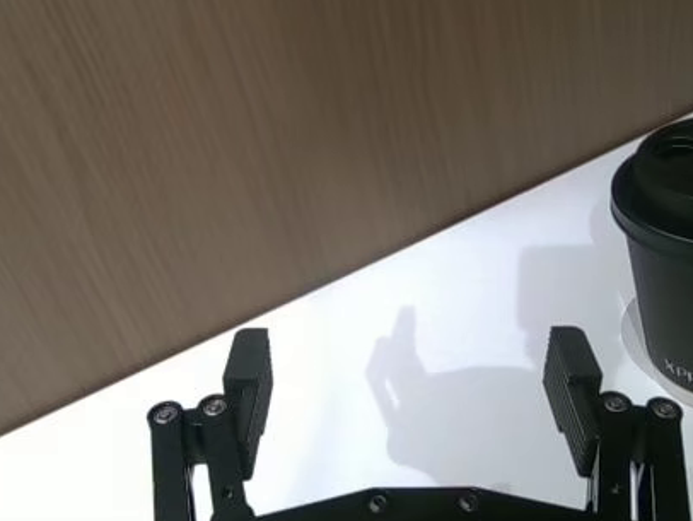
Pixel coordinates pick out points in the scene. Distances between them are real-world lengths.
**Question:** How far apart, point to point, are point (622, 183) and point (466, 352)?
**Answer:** 0.140 metres

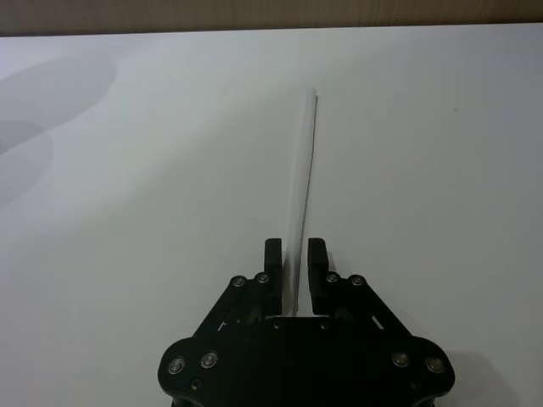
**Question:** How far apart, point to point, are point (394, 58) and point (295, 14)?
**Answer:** 0.104 metres

